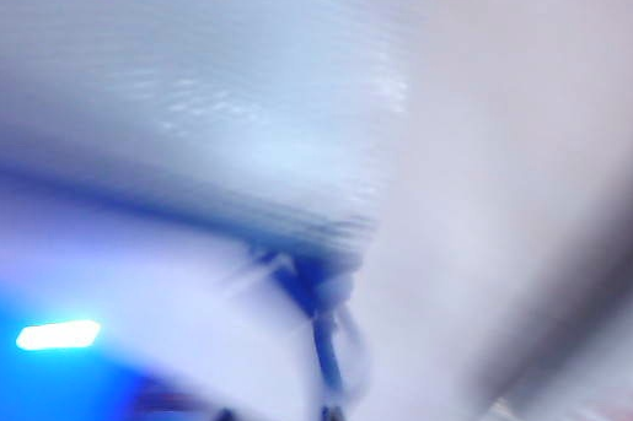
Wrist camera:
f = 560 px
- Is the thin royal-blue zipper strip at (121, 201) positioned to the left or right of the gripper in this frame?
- Looks like left.
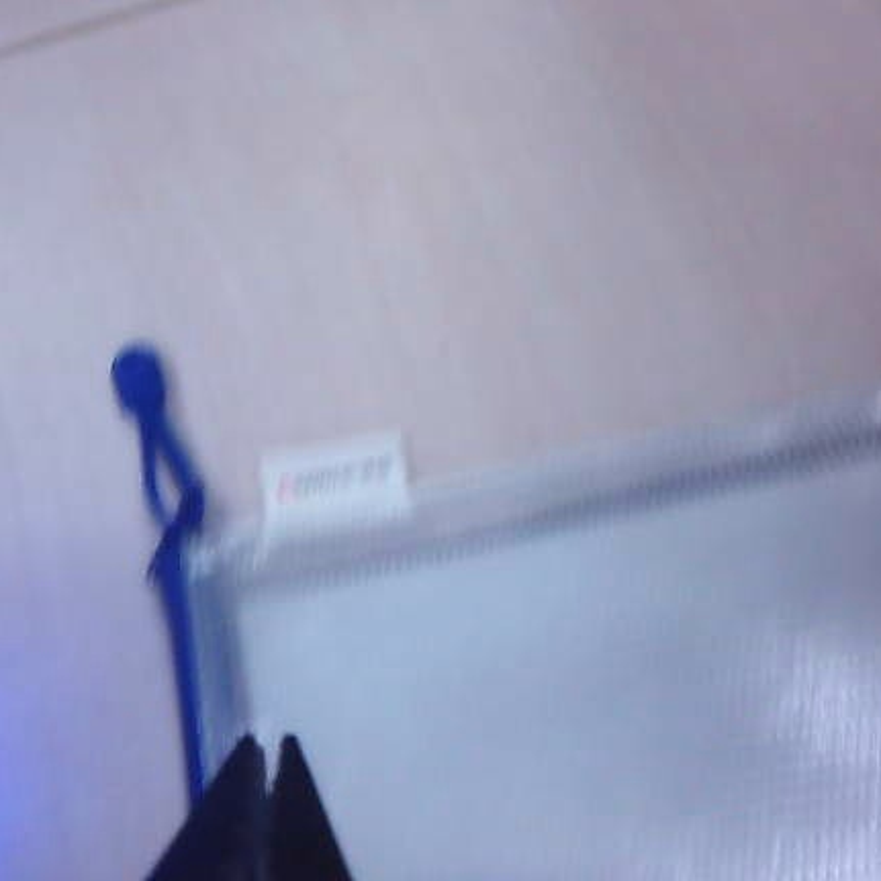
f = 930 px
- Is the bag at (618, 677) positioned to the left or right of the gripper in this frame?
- Looks like right.
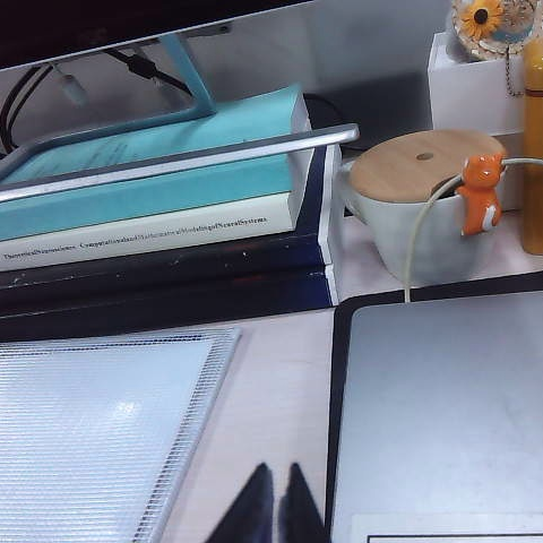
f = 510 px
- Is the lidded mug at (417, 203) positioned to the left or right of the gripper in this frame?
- Looks like right.
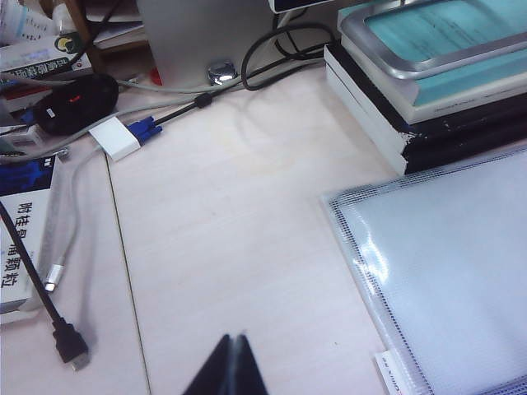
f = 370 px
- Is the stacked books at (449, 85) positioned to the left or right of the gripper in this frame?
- Looks like right.
